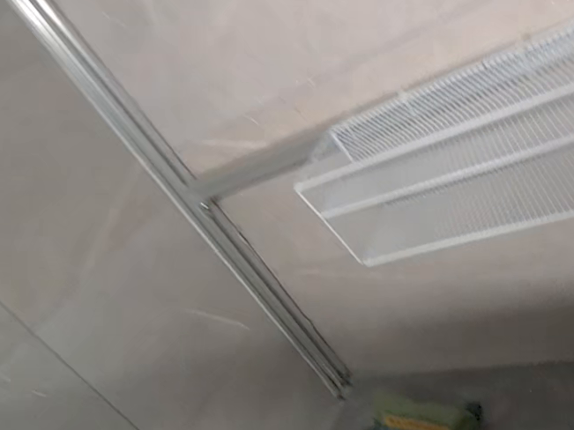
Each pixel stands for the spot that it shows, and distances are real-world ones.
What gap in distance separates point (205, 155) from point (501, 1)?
1.730 ft

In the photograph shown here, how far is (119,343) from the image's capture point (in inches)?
36.81

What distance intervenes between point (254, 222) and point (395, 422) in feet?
1.20

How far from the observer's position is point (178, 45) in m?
0.84

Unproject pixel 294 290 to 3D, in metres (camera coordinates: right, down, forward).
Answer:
(0.023, 0.121, 1.054)

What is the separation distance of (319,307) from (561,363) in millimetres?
421

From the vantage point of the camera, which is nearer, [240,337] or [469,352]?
[469,352]

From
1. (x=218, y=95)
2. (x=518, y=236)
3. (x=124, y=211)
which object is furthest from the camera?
(x=124, y=211)

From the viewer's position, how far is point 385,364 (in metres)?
1.04

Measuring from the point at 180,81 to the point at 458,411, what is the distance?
1.865 ft

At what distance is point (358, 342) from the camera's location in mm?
1044

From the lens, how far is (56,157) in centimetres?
93.0

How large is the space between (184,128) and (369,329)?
41.2cm

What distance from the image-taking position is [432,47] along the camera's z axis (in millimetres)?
620

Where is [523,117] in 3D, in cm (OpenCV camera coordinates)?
(22.9, -9.0, 54.3)

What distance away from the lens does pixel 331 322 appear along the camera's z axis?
41.53 inches

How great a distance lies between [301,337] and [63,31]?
56.6 cm

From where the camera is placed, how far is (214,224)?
1024 mm

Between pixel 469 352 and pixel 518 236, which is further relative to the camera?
pixel 469 352

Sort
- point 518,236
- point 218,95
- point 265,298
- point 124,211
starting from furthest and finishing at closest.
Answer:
point 265,298 > point 124,211 > point 218,95 > point 518,236

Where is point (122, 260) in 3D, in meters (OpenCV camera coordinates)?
(-0.218, 0.061, 0.956)

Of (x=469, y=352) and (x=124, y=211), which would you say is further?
(x=124, y=211)

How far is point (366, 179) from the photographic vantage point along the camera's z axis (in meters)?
0.69
